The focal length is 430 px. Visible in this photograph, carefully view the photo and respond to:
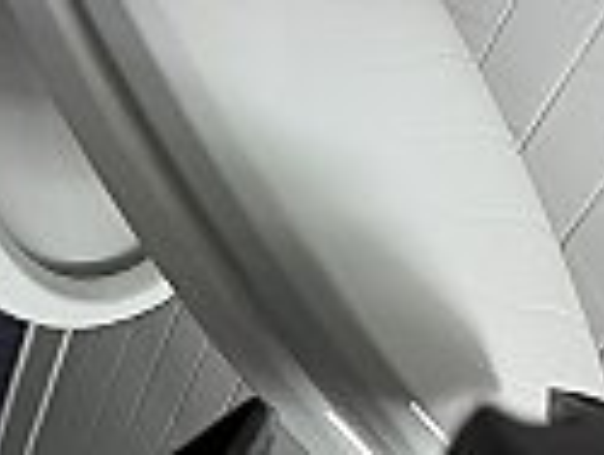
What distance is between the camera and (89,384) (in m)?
0.885

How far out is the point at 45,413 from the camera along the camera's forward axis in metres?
0.999

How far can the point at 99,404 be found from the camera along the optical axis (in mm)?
873

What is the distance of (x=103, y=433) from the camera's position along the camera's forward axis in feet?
2.869

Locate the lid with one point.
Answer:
(359, 181)

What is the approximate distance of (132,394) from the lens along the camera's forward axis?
0.805 meters

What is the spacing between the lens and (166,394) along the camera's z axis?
2.437ft
